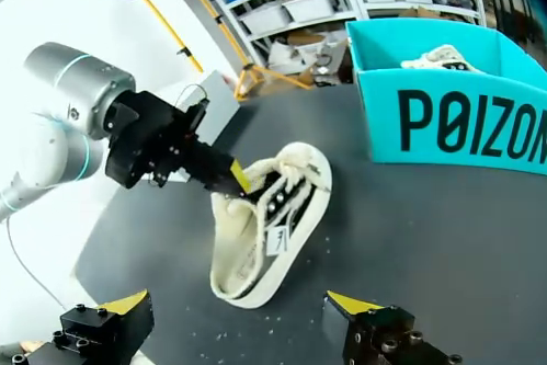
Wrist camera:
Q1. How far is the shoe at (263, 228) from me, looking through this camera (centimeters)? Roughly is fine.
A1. 26

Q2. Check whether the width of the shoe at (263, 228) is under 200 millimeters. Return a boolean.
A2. true

